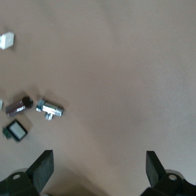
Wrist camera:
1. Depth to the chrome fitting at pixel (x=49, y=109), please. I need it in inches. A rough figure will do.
The chrome fitting at pixel (x=49, y=109) sits about 14 inches away.
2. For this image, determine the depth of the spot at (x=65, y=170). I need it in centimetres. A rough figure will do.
Around 49 centimetres.
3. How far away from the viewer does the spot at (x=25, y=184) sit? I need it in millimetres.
I'd estimate 102 millimetres.
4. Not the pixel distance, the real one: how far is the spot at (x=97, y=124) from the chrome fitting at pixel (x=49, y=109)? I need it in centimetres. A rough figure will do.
approx 11 centimetres
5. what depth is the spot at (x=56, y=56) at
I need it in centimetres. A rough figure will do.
It's roughly 32 centimetres from the lens.
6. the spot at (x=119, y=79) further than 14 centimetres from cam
Yes
